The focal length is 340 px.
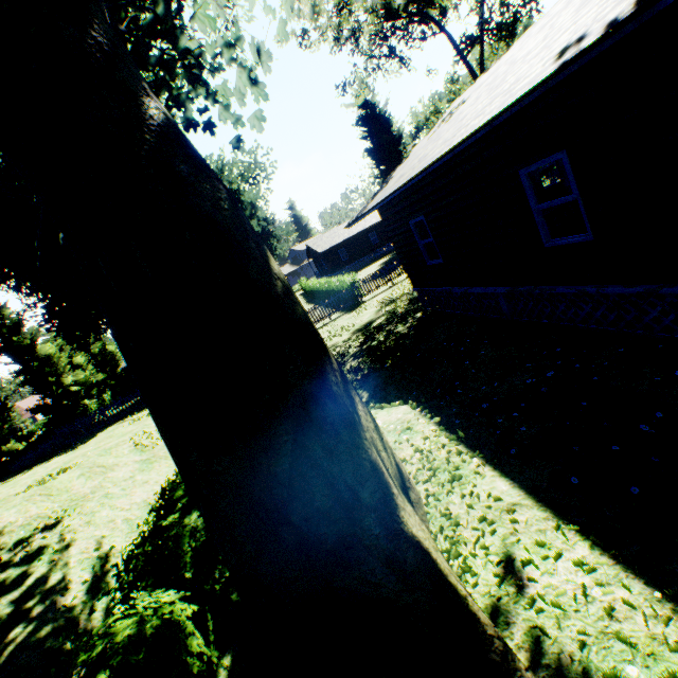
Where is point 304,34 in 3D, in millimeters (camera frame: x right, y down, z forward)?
(-2230, -19724, 21953)

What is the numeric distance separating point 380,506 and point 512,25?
25.0m

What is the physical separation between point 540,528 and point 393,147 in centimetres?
4615

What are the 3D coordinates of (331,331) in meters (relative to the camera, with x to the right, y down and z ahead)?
(-0.46, -0.46, 19.50)

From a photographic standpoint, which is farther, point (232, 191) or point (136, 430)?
point (232, 191)

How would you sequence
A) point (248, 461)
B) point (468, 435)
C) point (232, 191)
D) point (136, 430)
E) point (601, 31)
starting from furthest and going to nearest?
point (232, 191) > point (136, 430) > point (468, 435) > point (601, 31) > point (248, 461)

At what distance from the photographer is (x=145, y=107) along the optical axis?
2541 mm

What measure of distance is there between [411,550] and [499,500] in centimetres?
195

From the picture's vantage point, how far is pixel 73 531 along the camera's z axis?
26.2 ft

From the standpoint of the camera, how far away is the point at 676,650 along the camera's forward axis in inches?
90.6

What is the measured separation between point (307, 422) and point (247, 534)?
3.97 feet

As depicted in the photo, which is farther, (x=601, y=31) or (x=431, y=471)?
(x=431, y=471)

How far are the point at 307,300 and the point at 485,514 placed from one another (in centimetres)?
4038

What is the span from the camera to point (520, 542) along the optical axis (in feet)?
11.3

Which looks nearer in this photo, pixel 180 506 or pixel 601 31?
pixel 601 31

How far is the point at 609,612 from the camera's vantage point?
8.63 ft

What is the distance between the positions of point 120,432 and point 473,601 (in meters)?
14.8

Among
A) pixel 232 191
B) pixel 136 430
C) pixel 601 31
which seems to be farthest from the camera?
pixel 232 191

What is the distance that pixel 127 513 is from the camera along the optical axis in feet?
27.6

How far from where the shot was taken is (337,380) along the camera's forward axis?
3234 millimetres

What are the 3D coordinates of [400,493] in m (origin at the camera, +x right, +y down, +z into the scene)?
(0.59, 1.48, 3.24)

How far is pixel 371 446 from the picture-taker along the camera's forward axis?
10.2 ft

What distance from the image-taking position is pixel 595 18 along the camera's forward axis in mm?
3986
